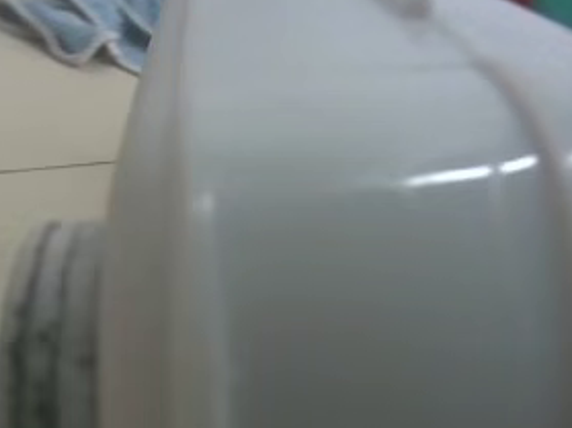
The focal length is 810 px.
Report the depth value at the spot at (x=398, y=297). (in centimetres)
Relative to the camera, the spot at (x=398, y=297) sits at a depth of 5 cm.
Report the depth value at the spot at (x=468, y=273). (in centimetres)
The spot at (x=468, y=273) lies at roughly 6 cm from the camera.
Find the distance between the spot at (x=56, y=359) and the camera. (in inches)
From where the picture was taken, the spot at (x=56, y=359) is about 2 in away.
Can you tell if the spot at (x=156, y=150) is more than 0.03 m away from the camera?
yes
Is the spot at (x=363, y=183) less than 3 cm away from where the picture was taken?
no
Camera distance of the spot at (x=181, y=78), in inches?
Looking through the camera, the spot at (x=181, y=78) is about 3 in away.
